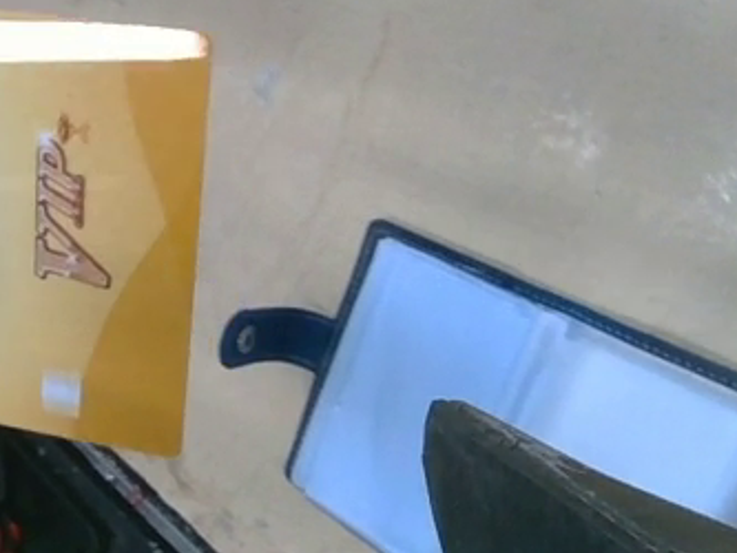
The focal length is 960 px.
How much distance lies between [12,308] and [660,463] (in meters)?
0.177

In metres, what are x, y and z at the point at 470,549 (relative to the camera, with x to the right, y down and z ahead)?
(0.012, 0.035, 0.130)

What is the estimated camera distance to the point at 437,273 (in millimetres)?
320

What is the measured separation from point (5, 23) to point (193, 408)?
26.1 centimetres

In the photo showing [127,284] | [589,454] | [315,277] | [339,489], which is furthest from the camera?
[315,277]

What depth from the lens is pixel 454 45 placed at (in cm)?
33.6

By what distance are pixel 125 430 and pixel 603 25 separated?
7.72 inches

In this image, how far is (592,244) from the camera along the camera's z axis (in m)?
0.301

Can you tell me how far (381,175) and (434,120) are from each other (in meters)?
0.027

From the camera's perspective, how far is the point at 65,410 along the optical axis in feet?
0.611

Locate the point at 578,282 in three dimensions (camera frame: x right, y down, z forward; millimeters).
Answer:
(60, 2, 303)

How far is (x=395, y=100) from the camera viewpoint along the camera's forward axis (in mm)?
350

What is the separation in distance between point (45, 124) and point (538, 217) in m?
0.182

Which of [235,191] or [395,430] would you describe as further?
[235,191]

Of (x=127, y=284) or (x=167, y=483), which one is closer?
(x=127, y=284)

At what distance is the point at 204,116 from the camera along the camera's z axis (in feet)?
0.543

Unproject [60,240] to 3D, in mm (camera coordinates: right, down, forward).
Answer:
(-58, -7, 174)

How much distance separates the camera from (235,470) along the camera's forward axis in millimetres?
385

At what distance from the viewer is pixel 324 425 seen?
341 millimetres

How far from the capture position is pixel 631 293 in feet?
0.961

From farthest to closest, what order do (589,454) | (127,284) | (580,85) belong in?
(580,85) > (589,454) > (127,284)

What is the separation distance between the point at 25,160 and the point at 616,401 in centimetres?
18.1

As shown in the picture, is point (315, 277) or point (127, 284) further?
point (315, 277)
